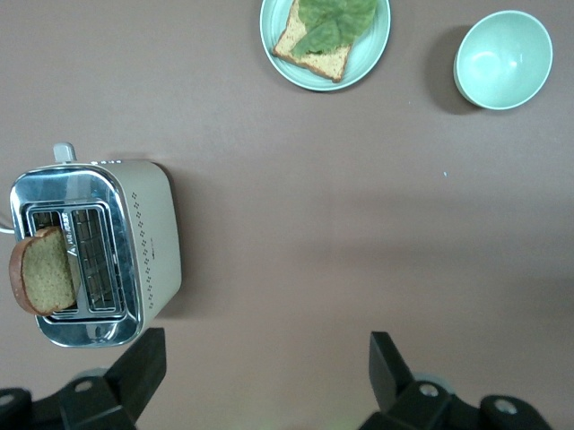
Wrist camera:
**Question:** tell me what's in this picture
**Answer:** a toaster with a slice of bread in it sits on a plain grayish surface, with a plate of bread and green leaves, an empty bowl, and black gripper parts along the bottom edge.

**Question:** what depth is the point at (30, 356) at
**Answer:** 68.6 cm

**Question:** Does the point at (30, 316) appear deeper in the image than the toaster at pixel (99, 253)? Reply YES or NO.
**Answer:** YES

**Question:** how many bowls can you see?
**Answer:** there is one bowl.

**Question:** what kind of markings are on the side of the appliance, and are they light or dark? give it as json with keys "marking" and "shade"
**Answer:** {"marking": "rows of small marks", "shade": "dark"}

